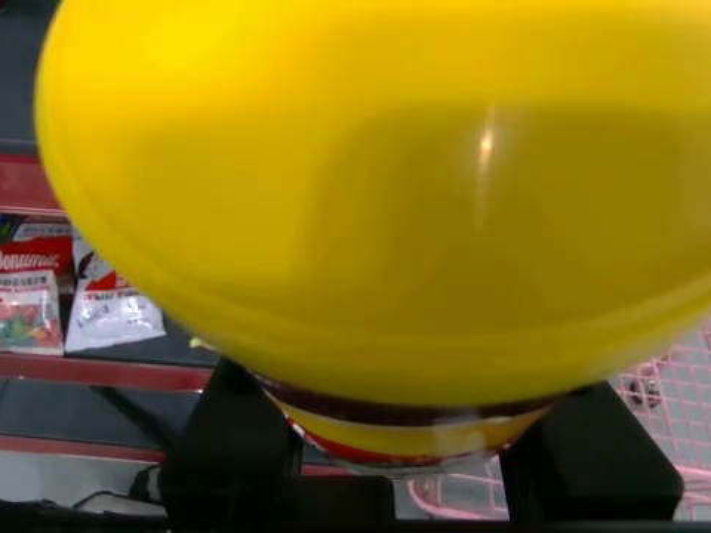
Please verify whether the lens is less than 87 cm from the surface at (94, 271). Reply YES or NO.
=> YES
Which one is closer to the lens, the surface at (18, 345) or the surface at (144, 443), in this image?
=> the surface at (18, 345)
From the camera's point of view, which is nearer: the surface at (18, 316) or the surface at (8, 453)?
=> the surface at (18, 316)
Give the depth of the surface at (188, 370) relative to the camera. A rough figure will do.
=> about 67 cm
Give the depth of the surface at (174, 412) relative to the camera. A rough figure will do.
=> about 104 cm
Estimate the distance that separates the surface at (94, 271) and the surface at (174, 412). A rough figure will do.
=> about 46 cm
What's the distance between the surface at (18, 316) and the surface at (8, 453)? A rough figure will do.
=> about 57 cm
